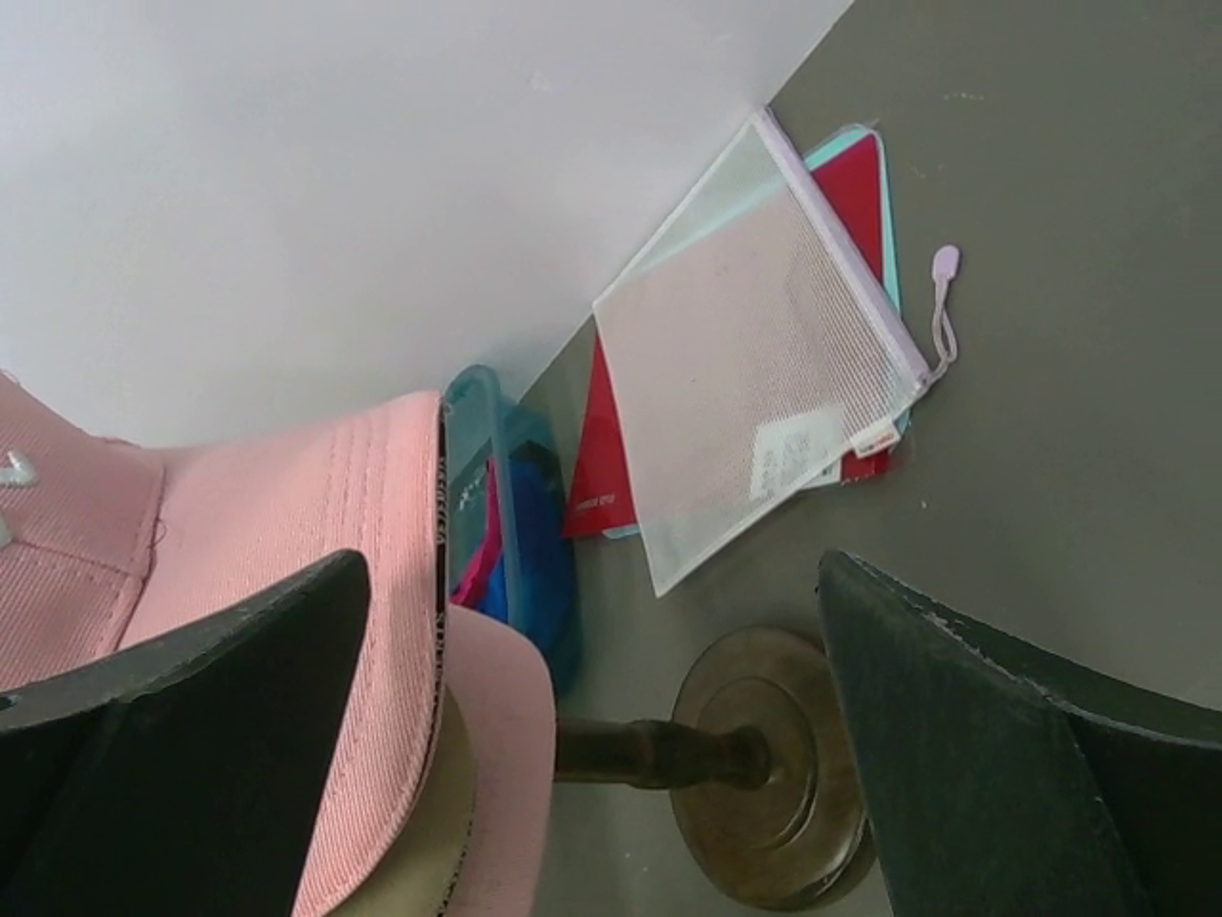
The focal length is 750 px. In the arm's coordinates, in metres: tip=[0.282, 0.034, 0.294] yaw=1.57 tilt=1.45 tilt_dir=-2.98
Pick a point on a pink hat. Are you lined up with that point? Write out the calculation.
Pink hat: pixel (251, 553)
Going straight down, the gripper lands at: (1153, 712)
Error right in the image ≈ -0.065 m
Error up in the image ≈ 0.011 m
Image right, in the arm's axes = (cos(yaw), sin(yaw)) = (cos(1.57), sin(1.57)) = (0.001, 1.000)
Image up, in the arm's axes = (-sin(yaw), cos(yaw)) = (-1.000, 0.001)
Move = error right × image right + error up × image up = -0.065 × (0.001, 1.000) + 0.011 × (-1.000, 0.001) = (-0.011, -0.065) m
New position = tip + move = (0.282, 0.034) + (-0.011, -0.065) = (0.271, -0.031) m
Distance to move = √((-0.011)² + (-0.065)²) = 0.066 m
Lined up (within 0.02 m)? 0.066 ≥ 0.02, so no
